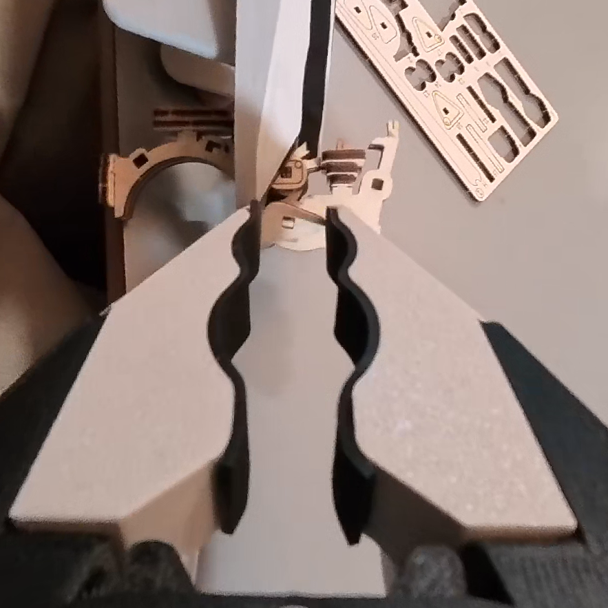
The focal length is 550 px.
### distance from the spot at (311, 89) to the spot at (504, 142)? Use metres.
~0.140 metres

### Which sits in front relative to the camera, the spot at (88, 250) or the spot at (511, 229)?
the spot at (511, 229)

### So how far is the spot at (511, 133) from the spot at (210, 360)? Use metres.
~0.241 metres

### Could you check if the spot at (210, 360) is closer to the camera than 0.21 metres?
yes

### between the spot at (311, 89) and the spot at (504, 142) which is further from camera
the spot at (504, 142)

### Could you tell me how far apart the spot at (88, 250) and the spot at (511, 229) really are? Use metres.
~0.221 metres

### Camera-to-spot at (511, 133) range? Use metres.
~0.274 metres

